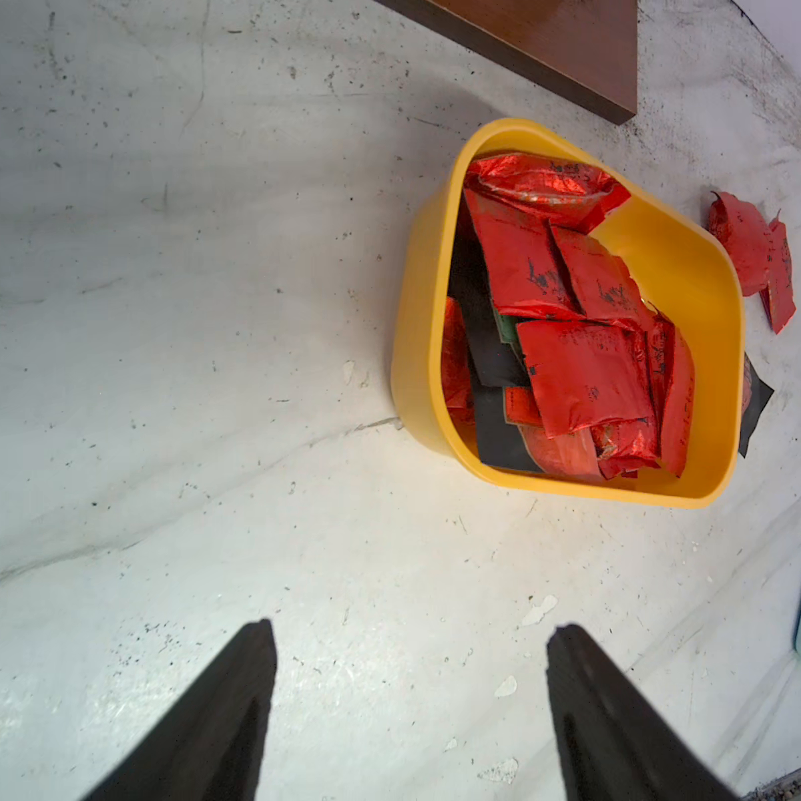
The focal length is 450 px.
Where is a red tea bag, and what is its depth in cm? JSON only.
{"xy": [582, 365], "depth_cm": 22.7}
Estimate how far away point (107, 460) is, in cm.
18.4
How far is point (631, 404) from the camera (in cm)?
25.8
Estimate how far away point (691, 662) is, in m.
0.38
